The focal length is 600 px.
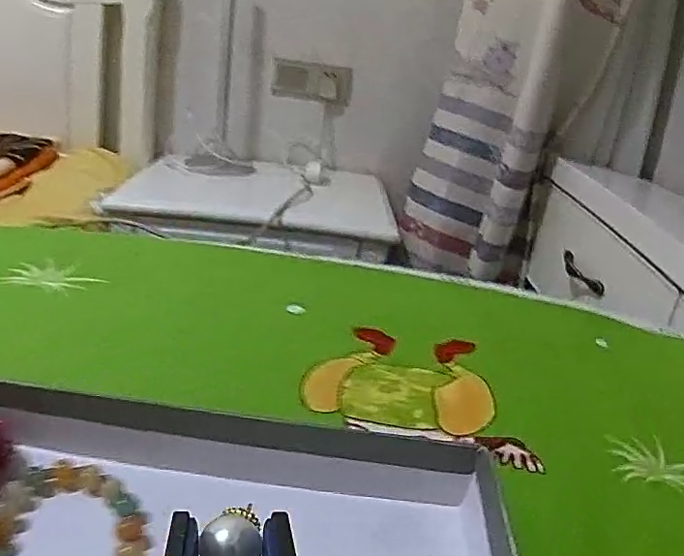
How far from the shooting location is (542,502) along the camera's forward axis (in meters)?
0.243

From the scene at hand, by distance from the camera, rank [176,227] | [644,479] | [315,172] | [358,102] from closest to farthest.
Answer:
1. [644,479]
2. [176,227]
3. [315,172]
4. [358,102]

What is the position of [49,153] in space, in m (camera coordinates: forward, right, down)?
(1.177, -0.618, -0.294)

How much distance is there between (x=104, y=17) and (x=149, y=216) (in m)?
0.567

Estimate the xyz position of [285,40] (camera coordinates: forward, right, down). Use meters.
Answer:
(1.278, -0.106, -0.541)

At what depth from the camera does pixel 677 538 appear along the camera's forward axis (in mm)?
233

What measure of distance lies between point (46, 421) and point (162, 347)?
0.329 feet

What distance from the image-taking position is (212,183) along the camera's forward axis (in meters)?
1.168

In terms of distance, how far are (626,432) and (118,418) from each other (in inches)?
10.57

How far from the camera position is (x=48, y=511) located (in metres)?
0.179

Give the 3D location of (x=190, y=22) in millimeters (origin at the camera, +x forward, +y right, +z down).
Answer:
(1250, -315, -594)

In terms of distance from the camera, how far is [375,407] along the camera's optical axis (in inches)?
11.30

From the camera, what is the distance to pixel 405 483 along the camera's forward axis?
0.221 m

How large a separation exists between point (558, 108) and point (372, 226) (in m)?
0.395

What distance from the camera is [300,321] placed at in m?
0.356

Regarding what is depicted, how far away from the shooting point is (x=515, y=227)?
0.896 meters

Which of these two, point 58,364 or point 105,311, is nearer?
point 58,364

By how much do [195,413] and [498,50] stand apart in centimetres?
95.7

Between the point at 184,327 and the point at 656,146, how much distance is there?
85.2cm

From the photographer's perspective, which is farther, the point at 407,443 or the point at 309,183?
the point at 309,183

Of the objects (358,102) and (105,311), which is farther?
(358,102)

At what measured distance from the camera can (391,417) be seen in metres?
0.282

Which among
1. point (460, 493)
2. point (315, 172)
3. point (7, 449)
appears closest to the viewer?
point (7, 449)
